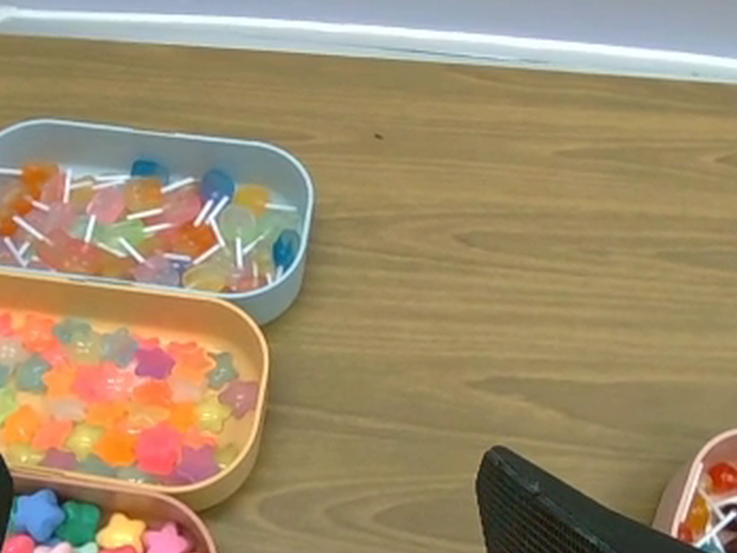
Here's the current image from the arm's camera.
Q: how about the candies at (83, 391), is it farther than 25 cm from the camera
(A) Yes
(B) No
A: (A) Yes
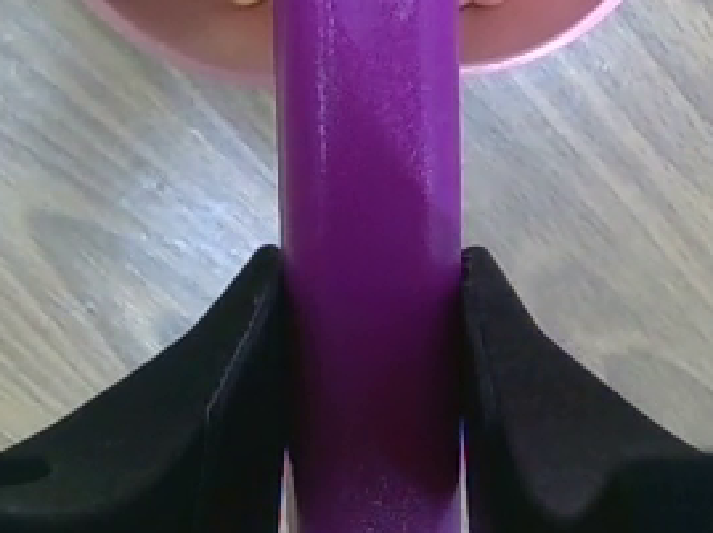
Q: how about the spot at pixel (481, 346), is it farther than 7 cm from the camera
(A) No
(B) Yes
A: (B) Yes
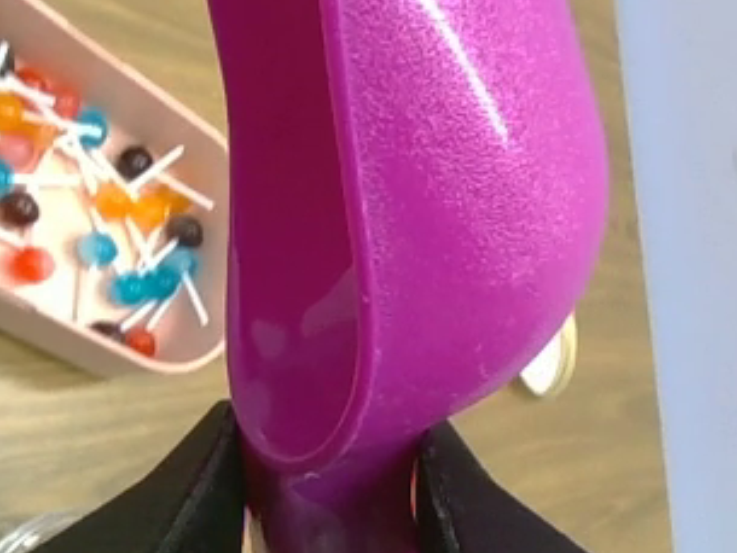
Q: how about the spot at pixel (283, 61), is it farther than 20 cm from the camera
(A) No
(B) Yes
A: (A) No
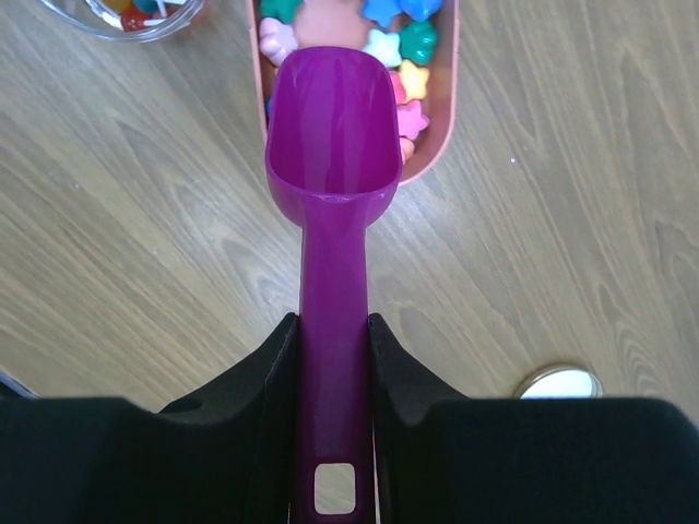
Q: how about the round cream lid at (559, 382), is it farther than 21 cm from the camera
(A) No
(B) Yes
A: (B) Yes
